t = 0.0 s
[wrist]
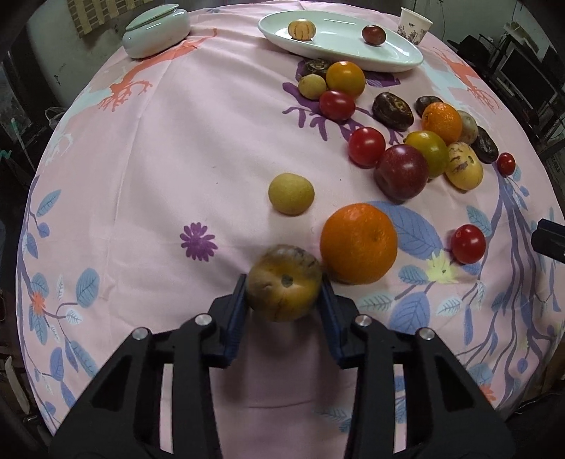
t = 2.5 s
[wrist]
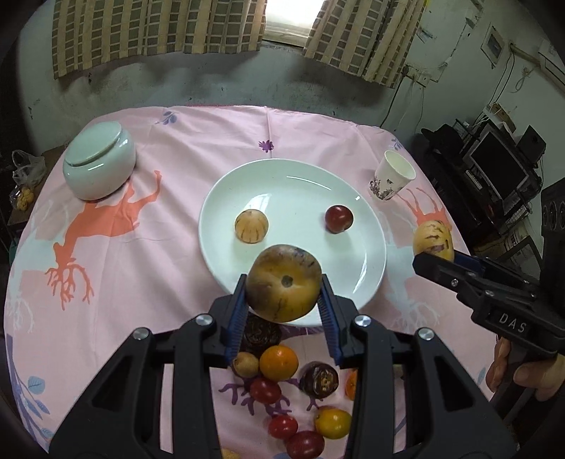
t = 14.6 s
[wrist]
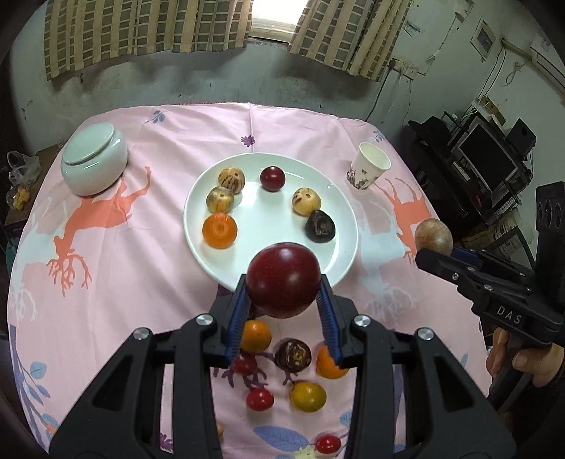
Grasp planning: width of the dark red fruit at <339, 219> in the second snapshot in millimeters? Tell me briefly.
Close to 43 mm.
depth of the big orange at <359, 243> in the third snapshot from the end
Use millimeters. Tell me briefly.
About 103 mm from the camera.
